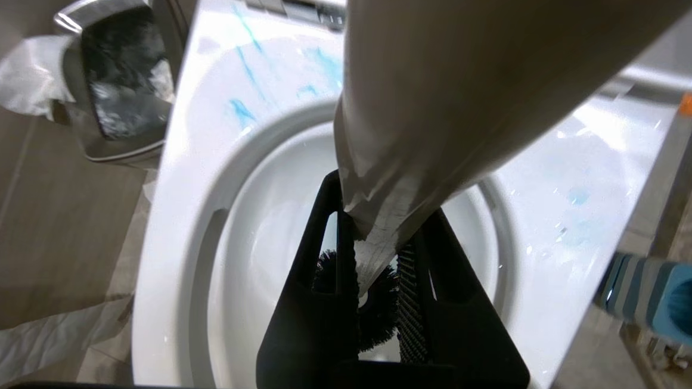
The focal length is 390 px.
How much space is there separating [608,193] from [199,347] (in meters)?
0.386

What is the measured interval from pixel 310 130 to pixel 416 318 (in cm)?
31.8

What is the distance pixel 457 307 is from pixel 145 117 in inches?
22.32

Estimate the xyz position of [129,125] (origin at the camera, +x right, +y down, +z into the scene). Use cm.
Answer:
(-29.9, -9.5, 51.9)

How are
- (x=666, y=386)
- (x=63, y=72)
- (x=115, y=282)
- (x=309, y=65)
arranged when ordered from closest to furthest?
(x=309, y=65)
(x=63, y=72)
(x=666, y=386)
(x=115, y=282)

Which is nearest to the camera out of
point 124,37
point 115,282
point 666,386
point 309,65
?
point 309,65

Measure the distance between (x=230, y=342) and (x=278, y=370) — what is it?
14.61 inches

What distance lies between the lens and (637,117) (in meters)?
0.297

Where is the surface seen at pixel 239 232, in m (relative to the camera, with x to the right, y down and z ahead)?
(-0.117, 0.042, 0.415)

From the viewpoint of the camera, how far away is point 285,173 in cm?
42.2

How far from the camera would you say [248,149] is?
1.150ft

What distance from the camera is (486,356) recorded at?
0.235ft

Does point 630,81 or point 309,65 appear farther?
point 309,65

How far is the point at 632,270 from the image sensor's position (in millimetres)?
584

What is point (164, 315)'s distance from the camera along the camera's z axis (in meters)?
0.337

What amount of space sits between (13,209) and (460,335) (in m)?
0.699

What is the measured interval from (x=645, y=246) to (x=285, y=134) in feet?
2.146

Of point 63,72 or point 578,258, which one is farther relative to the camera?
point 63,72

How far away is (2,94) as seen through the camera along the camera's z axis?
472mm

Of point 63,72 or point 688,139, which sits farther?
point 688,139

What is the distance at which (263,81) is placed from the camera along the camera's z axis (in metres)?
0.333

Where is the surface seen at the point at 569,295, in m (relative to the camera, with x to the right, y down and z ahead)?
(0.177, 0.080, 0.306)

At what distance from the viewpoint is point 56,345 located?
1.847 feet
